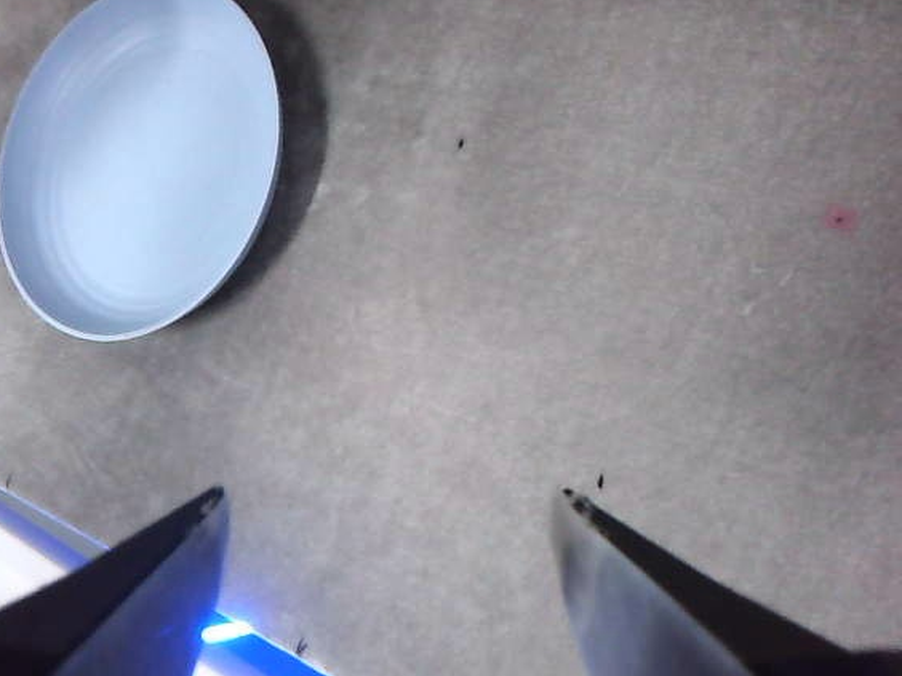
To get the tool pointing straight at the blue plate near (136, 163), which way do I go and by how much? Use centimeters. Number only. Count right and up as positive.

-15.3, 3.1

The blue plate near (136, 163): still ahead of the fingertips after they advance 60 cm in the direction they face? (yes/no)

No

